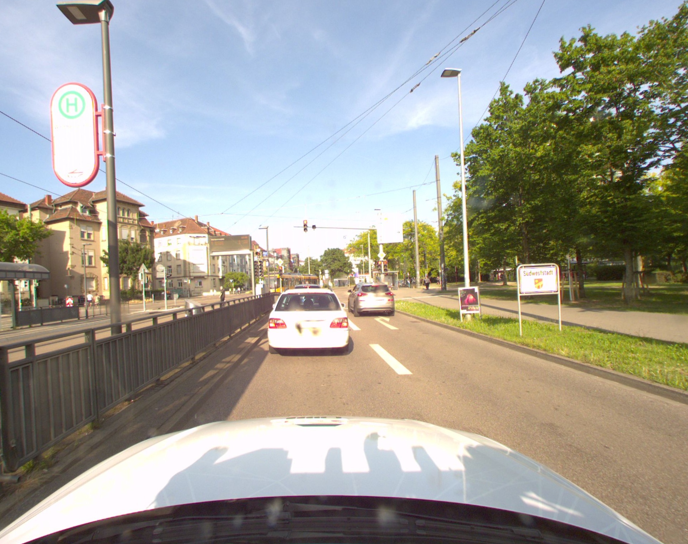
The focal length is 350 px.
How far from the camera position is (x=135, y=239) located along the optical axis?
53.5 metres

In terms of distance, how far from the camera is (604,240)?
1507cm

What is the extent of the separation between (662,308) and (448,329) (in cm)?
726

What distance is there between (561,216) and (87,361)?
22.3 meters

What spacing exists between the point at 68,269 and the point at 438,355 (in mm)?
55639

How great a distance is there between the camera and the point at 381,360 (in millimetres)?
7014

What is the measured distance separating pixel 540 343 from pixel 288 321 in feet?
17.3

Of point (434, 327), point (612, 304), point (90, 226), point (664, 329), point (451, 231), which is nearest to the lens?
point (664, 329)

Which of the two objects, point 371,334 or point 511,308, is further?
point 511,308

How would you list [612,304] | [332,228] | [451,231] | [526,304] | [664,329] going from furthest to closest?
[451,231] → [332,228] → [526,304] → [612,304] → [664,329]

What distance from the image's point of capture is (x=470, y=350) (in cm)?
810

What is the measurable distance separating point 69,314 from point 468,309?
826 inches

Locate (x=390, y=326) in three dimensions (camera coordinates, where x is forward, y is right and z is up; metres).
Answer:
(12.63, 1.56, -1.96)

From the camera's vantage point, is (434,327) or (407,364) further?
(434,327)

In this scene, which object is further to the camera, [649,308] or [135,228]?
[135,228]

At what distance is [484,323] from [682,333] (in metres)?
4.23

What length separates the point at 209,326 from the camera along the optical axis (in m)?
6.95

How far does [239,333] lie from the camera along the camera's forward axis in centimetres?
940

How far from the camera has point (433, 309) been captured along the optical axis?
16669 millimetres

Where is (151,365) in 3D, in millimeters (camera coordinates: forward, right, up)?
(4340, -2599, -1231)

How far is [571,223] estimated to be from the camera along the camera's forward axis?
57.7 ft

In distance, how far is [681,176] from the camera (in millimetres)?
11522

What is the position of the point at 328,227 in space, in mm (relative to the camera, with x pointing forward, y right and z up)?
(24828, -1290, 3100)
